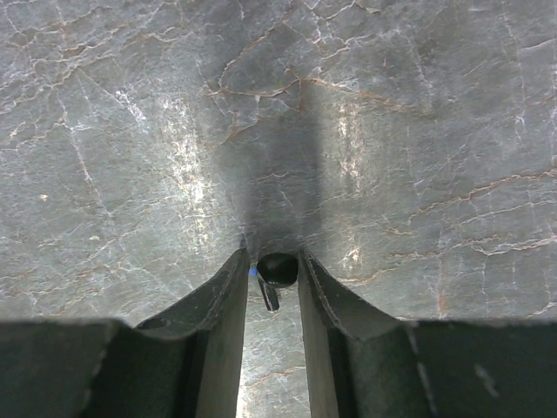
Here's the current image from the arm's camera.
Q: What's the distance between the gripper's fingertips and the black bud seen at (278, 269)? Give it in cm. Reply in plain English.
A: Measured from the fingertips, the black bud seen at (278, 269) is 0.6 cm away.
